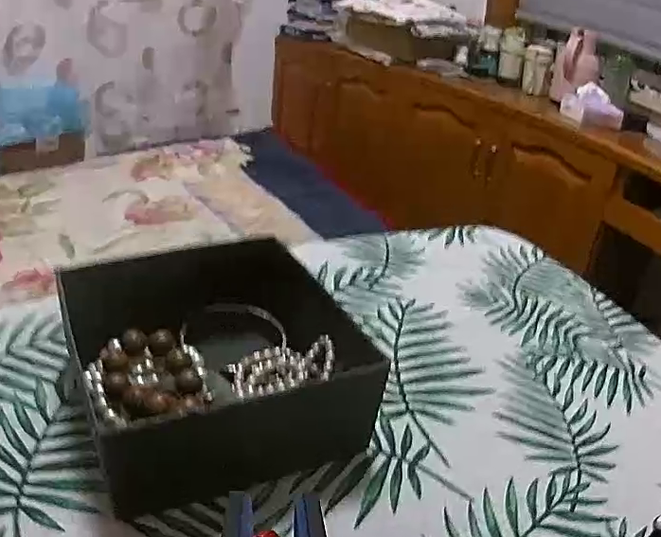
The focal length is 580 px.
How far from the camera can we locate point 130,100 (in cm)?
202.7

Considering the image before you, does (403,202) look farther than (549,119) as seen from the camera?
Yes

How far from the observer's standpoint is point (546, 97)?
1.672 metres

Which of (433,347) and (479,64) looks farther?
(479,64)

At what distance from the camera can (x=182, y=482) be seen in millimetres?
222

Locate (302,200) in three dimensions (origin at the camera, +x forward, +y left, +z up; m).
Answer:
(1.283, 0.060, 0.151)

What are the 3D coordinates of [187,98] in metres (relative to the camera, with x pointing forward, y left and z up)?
(2.137, 0.533, 0.670)

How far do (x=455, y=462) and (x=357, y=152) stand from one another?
181.2 cm

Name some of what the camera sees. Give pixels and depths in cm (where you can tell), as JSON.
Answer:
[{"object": "silver bead chain", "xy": [285, 370]}, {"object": "wooden cabinet", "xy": [465, 148], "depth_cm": 162.2}, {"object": "open black box", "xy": [238, 451], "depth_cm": 22.9}]

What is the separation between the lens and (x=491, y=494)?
261 mm

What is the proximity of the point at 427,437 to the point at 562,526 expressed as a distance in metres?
0.085

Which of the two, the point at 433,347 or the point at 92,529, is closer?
the point at 92,529

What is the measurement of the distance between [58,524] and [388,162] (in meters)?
1.768

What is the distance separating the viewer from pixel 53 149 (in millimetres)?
1736

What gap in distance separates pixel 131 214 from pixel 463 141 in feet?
3.116

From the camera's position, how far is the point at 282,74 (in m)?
2.292

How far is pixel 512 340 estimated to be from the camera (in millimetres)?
382

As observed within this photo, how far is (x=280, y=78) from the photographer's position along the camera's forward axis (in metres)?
2.311
